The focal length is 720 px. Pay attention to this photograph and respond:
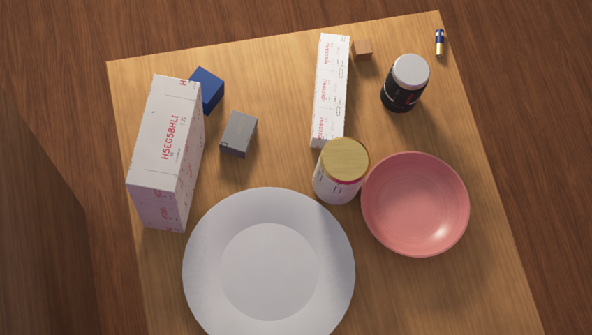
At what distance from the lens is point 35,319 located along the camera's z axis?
113.9 centimetres

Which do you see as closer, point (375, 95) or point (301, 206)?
point (301, 206)

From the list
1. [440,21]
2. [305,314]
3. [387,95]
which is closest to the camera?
[305,314]

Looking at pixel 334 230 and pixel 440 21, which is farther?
pixel 440 21

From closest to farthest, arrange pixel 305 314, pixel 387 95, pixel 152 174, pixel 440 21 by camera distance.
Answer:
pixel 152 174 → pixel 305 314 → pixel 387 95 → pixel 440 21

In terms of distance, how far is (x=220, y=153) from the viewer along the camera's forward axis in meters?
1.140

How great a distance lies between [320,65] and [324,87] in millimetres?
39

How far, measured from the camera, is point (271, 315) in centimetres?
105.7

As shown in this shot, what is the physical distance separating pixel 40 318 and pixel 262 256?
1.281 ft

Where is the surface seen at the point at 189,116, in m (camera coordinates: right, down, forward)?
(-0.138, -0.066, 0.933)

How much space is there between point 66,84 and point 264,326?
1.212 meters

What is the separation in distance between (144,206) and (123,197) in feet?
3.140

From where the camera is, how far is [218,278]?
106.9 centimetres

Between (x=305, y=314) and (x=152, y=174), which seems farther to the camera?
(x=305, y=314)

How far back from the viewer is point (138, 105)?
1.155 m

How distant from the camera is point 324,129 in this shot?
112.4cm

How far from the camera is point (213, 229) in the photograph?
1085 mm

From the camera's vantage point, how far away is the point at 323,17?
2144 millimetres

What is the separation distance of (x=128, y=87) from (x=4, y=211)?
0.270 metres

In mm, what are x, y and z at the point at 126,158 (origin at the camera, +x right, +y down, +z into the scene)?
(-265, -14, 1123)

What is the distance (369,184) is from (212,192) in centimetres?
24.3

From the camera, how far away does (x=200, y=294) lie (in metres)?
1.051

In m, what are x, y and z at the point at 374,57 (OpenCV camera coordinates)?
(0.133, -0.186, 1.221)
